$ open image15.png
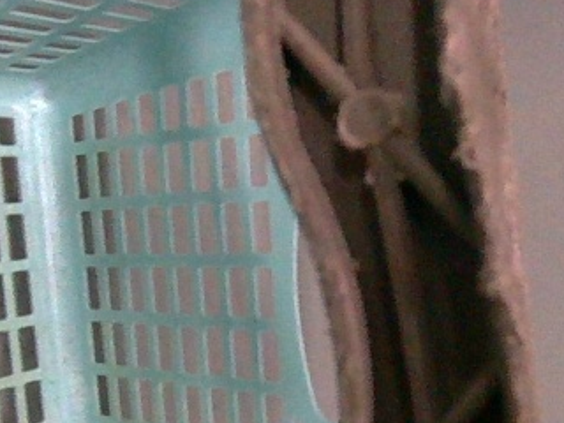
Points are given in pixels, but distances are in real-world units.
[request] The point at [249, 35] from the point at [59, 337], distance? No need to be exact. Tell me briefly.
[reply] 13 inches or so.
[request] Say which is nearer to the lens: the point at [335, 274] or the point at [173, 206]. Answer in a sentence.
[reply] Pretty sure it's the point at [335, 274].
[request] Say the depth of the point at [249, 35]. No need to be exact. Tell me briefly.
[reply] Roughly 3 inches from the viewpoint.
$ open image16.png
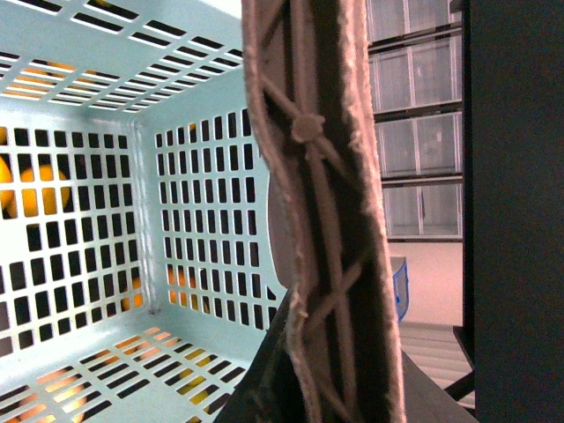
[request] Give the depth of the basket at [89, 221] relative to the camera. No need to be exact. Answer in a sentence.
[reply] It's roughly 12 inches from the lens.
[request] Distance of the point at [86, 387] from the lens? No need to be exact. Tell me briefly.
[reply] Estimated at 11 inches.
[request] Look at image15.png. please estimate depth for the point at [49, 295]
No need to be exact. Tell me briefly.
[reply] 14 inches from the camera.
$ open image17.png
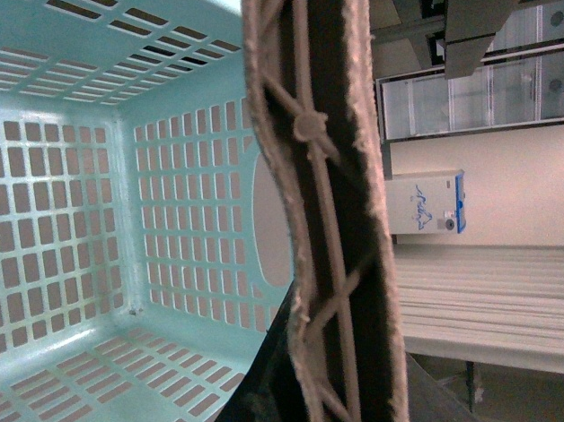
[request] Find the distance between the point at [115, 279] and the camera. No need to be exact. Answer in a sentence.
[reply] Its depth is about 13 inches.
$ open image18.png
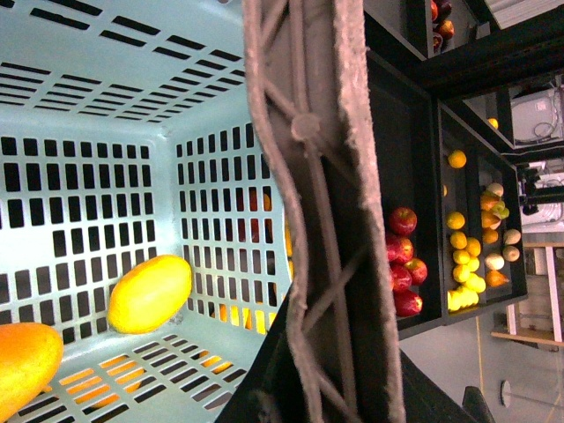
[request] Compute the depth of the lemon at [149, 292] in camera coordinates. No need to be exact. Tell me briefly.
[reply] About 12 inches from the camera.
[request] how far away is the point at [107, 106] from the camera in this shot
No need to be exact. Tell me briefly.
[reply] About 11 inches from the camera.
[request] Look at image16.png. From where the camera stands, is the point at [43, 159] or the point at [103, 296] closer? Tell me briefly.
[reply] the point at [43, 159]
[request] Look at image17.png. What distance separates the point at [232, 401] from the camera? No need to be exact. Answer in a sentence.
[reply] The depth is 3 inches.
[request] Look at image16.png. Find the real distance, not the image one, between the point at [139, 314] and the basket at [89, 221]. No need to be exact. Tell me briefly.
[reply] ~4 inches
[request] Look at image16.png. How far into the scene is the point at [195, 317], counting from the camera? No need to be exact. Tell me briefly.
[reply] Estimated at 13 inches.
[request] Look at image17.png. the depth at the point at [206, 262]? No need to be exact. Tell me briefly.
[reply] Somewhere near 12 inches.
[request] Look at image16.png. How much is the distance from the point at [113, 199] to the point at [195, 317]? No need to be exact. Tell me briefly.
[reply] Around 5 inches.
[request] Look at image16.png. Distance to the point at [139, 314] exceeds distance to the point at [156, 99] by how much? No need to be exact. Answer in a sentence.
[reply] I'd say 2 inches.
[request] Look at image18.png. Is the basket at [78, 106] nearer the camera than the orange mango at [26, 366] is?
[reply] nope
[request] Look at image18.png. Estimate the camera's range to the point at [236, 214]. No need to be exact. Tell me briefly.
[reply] 12 inches.
